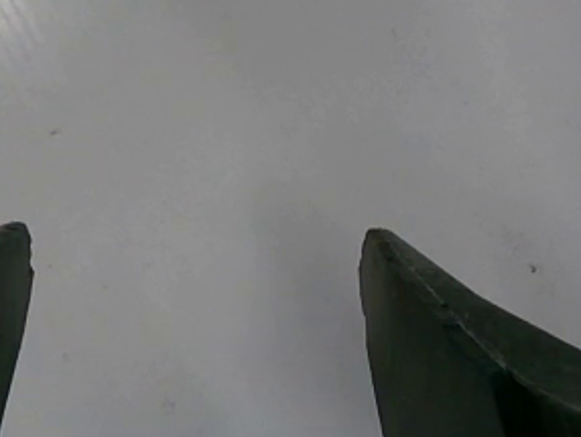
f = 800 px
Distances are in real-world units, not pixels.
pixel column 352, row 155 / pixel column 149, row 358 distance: 97 millimeters
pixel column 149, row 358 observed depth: 273 millimeters
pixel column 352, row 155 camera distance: 259 millimeters
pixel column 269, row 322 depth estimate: 271 millimeters
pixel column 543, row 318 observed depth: 274 millimeters
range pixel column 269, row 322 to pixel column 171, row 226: 46 millimeters
